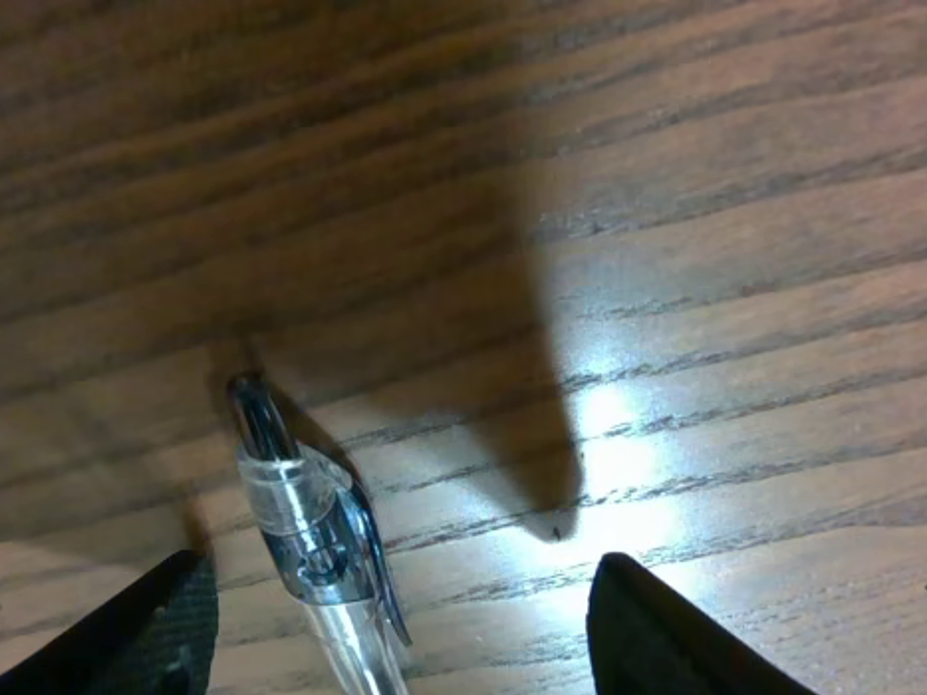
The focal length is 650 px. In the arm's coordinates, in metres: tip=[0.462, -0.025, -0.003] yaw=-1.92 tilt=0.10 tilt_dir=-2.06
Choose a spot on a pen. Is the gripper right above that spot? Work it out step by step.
Pen: pixel (310, 505)
Spot straight below the gripper: (389, 570)
Error right in the picture: about -0.011 m
Error up in the picture: about 0.016 m
Picture right, in the arm's axes = (cos(yaw), sin(yaw)) = (cos(-1.92), sin(-1.92)) = (-0.342, -0.940)
Picture up, in the arm's axes = (-sin(yaw), cos(yaw)) = (0.940, -0.342)
Move = error right * picture right + error up * picture up = -0.011 * (-0.342, -0.940) + 0.016 * (0.940, -0.342) = (0.019, 0.005) m
New position = tip + move = (0.462, -0.025) + (0.019, 0.005) = (0.481, -0.020) m
Length of the move = sqrt(0.019^2 + 0.005^2) = 0.01965 m
Lined up (within 0.02 m)? 0.01965 < 0.02, so yes
